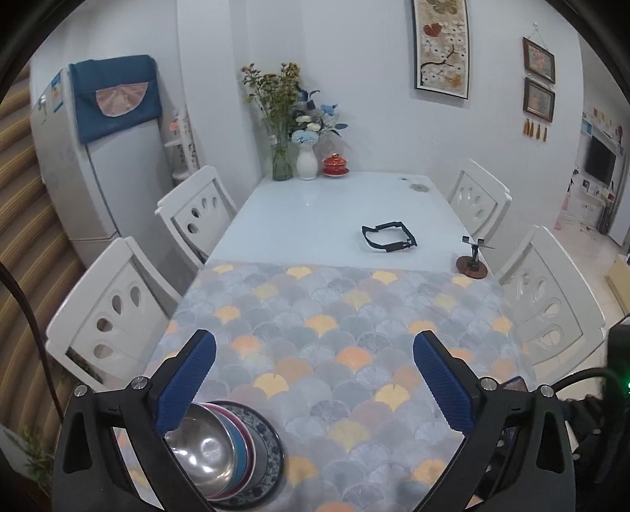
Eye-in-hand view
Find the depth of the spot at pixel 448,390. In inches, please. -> I'd estimate 2.8 in.
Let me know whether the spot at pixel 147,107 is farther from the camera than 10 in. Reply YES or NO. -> YES
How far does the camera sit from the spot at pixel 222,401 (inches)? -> The spot at pixel 222,401 sits about 11.7 in away.
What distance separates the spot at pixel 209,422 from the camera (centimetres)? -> Approximately 19.7 cm.
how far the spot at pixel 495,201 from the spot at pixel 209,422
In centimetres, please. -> ~88.5 cm
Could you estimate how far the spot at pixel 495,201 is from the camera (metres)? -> Close to 0.599 m.
